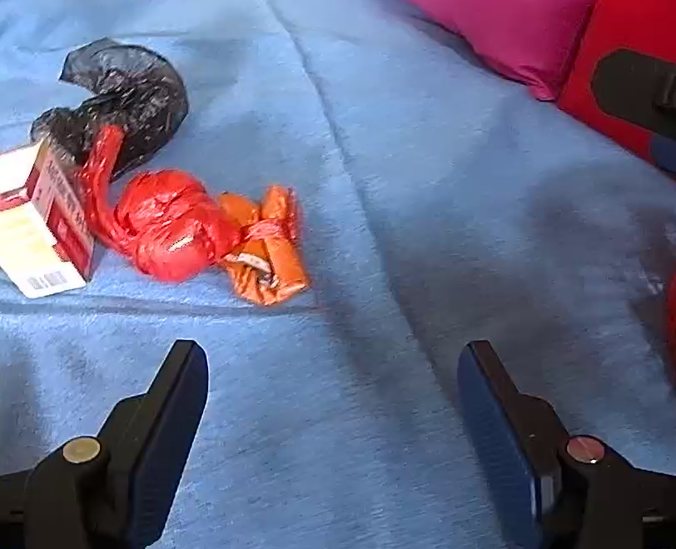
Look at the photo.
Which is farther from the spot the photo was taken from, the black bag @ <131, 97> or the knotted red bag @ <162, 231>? The black bag
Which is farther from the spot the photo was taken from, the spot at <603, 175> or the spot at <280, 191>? The spot at <603, 175>
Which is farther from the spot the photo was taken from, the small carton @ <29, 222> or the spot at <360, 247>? The spot at <360, 247>
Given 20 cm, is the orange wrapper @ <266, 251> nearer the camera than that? No
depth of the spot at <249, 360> 25.8 cm
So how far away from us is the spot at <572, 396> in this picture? 25.3 cm
